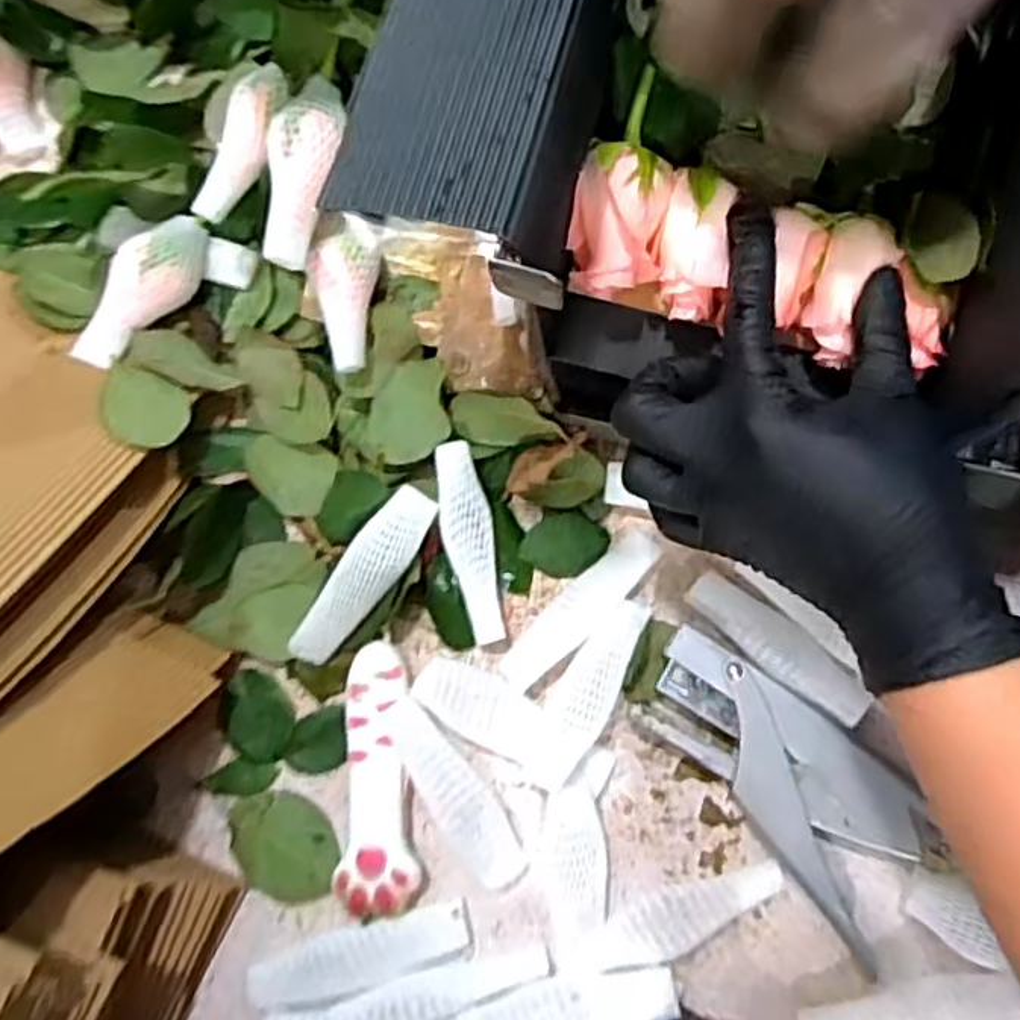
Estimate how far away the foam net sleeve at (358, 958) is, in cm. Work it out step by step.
Opposite edges: (246, 992), (468, 921)
Real span: about 9.7 cm
Span in the image = sqrt((468 - 246)^2 + (992 - 921)^2) = 233 px
Focal length: about 900 px
Distance = focal length * real span / span in the image = 900 * 9.7 / 233 = 37.5 cm
